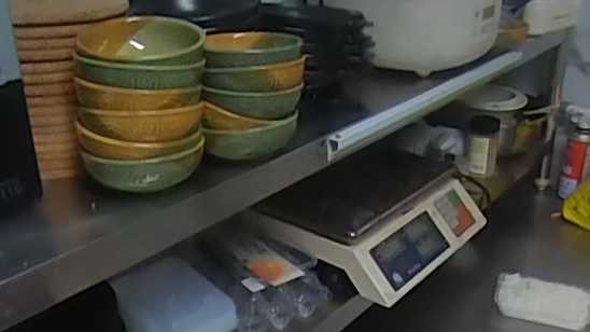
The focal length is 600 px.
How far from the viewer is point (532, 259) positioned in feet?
4.357

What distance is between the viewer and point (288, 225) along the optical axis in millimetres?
974

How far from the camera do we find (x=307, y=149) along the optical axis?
0.760 metres

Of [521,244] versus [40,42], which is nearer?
[40,42]

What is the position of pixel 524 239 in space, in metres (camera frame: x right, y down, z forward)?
(0.522, 0.168, 1.374)

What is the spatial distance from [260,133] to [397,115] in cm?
25.7

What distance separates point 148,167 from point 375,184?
0.499 metres

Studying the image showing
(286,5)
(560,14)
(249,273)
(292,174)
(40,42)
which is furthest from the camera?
(560,14)

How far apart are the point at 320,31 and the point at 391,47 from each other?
164mm

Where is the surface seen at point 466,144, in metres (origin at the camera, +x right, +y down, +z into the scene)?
(0.373, -0.046, 1.314)

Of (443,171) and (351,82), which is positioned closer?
(351,82)

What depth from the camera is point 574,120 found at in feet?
4.786

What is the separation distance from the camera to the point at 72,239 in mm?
582

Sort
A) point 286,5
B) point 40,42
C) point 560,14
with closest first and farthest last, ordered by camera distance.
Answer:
point 40,42, point 286,5, point 560,14

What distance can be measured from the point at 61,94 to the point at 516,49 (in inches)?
33.81

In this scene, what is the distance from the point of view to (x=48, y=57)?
620 millimetres

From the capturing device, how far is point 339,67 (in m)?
0.906

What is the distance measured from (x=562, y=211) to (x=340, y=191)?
2.266 feet

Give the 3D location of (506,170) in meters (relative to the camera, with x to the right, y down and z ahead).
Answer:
(0.479, 0.011, 1.371)

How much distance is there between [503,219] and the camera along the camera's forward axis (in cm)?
149.3

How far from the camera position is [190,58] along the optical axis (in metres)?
0.597

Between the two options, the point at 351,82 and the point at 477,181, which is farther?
the point at 477,181

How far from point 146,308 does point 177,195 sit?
0.229 metres
